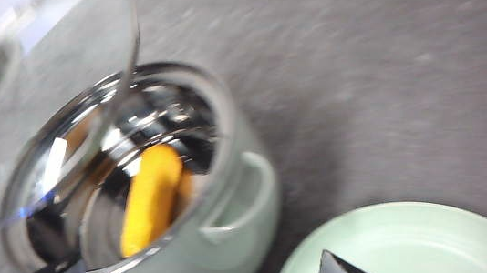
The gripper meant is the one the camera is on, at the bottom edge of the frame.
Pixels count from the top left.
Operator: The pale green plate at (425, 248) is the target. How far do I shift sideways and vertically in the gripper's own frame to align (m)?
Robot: Right: 0.178 metres, down: 0.096 metres
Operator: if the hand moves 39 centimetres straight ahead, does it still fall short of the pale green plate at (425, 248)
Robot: No
